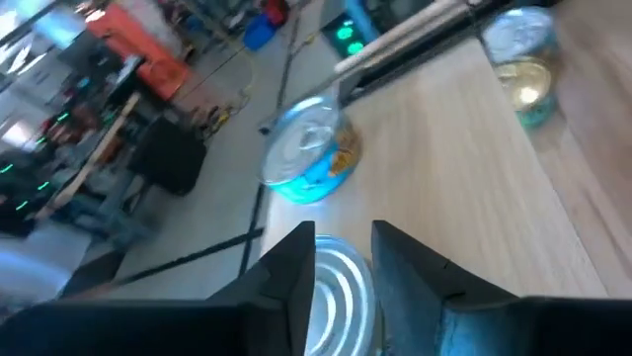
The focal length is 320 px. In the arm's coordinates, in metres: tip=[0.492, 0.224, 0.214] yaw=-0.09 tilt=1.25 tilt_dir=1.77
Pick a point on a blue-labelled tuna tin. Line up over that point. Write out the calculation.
Blue-labelled tuna tin: at (312, 154)
Spot straight below the gripper: (438, 305)
Offset right in the picture ~ -0.045 m
Offset up in the picture ~ 0.104 m
Picture right, in the arm's axes = (cos(yaw), sin(yaw)) = (cos(-0.09), sin(-0.09)) = (0.996, -0.090)
Picture up, in the arm's axes = (-sin(yaw), cos(yaw)) = (0.090, 0.996)
Move = offset right * picture right + offset up * picture up = -0.045 * (0.996, -0.090) + 0.104 * (0.090, 0.996) = (-0.035, 0.108) m
New position = tip + move = (0.492, 0.224) + (-0.035, 0.108) = (0.457, 0.332) m
Distance to move = sqrt((-0.035)**2 + 0.108**2) = 0.114 m
Lined up before moving (within 0.02 m)? 0.114 >= 0.02, so no
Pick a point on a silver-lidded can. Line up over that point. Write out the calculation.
Silver-lidded can: at (343, 334)
Spot straight below the gripper: (438, 305)
Offset right in the picture ~ -0.032 m
Offset up in the picture ~ -0.015 m
Picture right, in the arm's axes = (cos(yaw), sin(yaw)) = (cos(-0.09), sin(-0.09)) = (0.996, -0.090)
Picture up, in the arm's axes = (-sin(yaw), cos(yaw)) = (0.090, 0.996)
Move = offset right * picture right + offset up * picture up = -0.032 * (0.996, -0.090) + (-0.015) * (0.090, 0.996) = (-0.033, -0.012) m
New position = tip + move = (0.492, 0.224) + (-0.033, -0.012) = (0.459, 0.212) m
Distance to move = sqrt((-0.033)**2 + (-0.012)**2) = 0.035 m
Lined up before moving (within 0.02 m)? 0.035 >= 0.02, so no
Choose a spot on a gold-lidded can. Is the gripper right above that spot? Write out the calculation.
Gold-lidded can: at (525, 75)
Spot straight below the gripper: (438, 305)
Offset right in the picture ~ 0.115 m
Offset up in the picture ~ 0.241 m
Picture right, in the arm's axes = (cos(yaw), sin(yaw)) = (cos(-0.09), sin(-0.09)) = (0.996, -0.090)
Picture up, in the arm's axes = (-sin(yaw), cos(yaw)) = (0.090, 0.996)
Move = offset right * picture right + offset up * picture up = 0.115 * (0.996, -0.090) + 0.241 * (0.090, 0.996) = (0.136, 0.230) m
New position = tip + move = (0.492, 0.224) + (0.136, 0.230) = (0.628, 0.454) m
Distance to move = sqrt(0.136**2 + 0.230**2) = 0.267 m
Lined up (within 0.02 m)? 0.267 >= 0.02, so no
